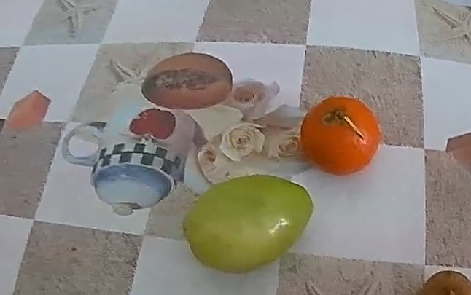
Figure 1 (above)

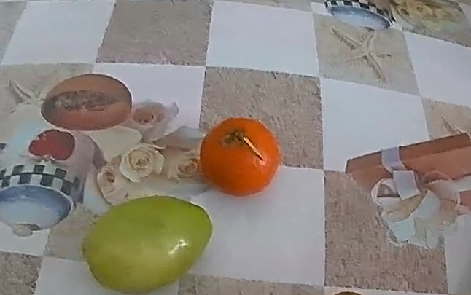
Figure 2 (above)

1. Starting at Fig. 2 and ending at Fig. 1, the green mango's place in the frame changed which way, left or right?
Right.
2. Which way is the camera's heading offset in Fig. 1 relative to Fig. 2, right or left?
Left.
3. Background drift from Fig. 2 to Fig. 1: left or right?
Right.
